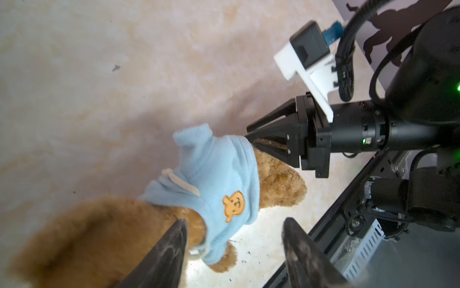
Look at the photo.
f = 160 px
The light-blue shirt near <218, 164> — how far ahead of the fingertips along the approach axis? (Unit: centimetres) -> 7.5
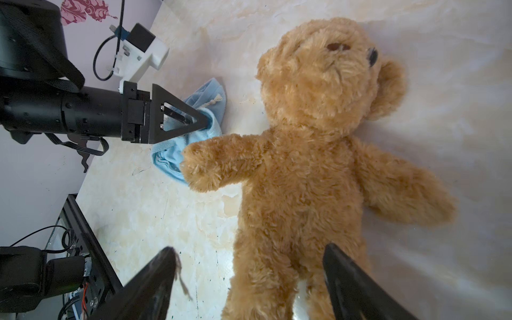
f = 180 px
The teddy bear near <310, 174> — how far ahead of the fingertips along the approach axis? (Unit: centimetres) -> 5.7
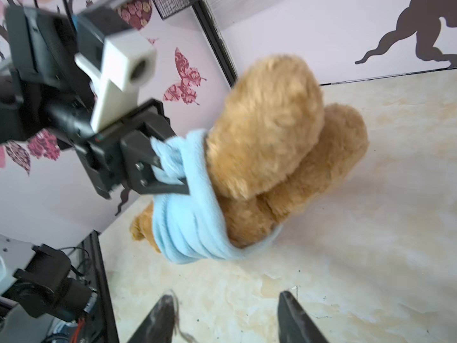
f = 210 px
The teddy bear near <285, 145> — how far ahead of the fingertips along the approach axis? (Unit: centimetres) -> 5.8
